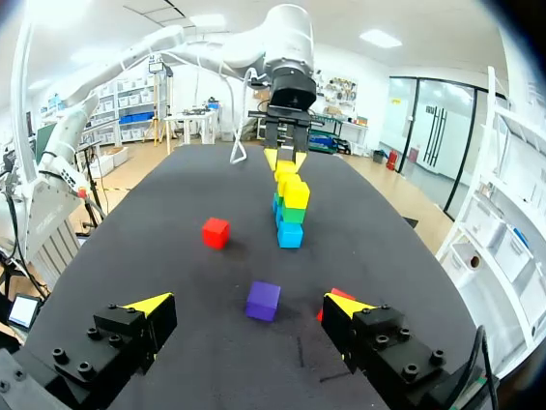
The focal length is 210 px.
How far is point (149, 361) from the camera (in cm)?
6.5
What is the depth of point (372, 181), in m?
2.920
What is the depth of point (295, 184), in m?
0.283
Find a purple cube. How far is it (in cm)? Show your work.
Location: (263, 301)
Endpoints: (247, 297), (277, 305)
Span in pixels = √((277 − 247)² + (305 − 297)²) = 31 px
Actual span ≈ 3.0 cm
Distance = focal length × actual span ÷ span in pixels = 210 × 3.0 ÷ 31 = 20.3 cm
